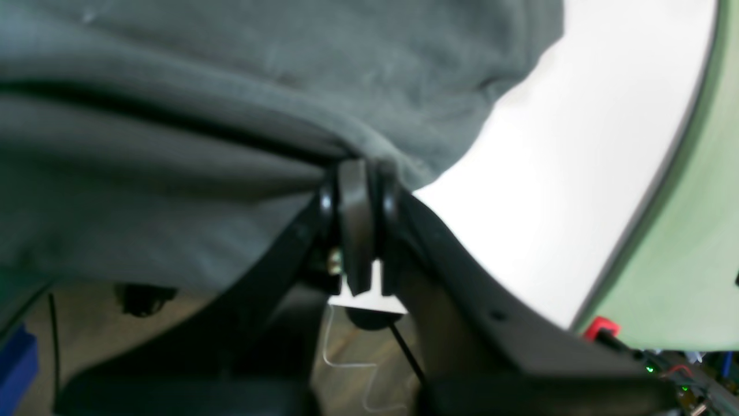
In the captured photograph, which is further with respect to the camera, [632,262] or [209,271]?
[632,262]

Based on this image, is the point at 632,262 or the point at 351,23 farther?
the point at 632,262

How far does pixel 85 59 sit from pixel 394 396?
131.1cm

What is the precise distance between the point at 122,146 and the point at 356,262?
0.314ft

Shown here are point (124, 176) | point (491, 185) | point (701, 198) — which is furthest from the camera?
point (701, 198)

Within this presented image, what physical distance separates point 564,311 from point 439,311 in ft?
0.707

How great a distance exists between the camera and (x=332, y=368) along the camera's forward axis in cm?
103.8

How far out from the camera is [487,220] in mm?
185

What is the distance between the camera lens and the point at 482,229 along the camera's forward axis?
0.186m

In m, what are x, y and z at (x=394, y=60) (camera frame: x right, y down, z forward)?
(0.010, -0.063, 0.136)

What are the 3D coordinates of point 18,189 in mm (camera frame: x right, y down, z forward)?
(-125, -7, 110)

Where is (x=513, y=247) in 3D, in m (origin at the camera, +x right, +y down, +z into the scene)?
(0.089, 0.024, 0.198)

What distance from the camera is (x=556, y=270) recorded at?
0.217 metres

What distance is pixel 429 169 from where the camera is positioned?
5.93 inches

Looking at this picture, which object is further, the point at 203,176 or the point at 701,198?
the point at 701,198

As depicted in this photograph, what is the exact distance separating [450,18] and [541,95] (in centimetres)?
7.0

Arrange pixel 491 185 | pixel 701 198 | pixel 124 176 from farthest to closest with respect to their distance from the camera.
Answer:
pixel 701 198 → pixel 491 185 → pixel 124 176

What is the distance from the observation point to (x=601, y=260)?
0.751 feet

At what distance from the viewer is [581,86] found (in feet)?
0.577

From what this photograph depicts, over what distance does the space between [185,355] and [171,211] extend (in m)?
0.098

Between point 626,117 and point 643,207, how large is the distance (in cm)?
7.4

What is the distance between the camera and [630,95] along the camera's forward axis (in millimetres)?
189

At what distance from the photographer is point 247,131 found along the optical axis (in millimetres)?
122
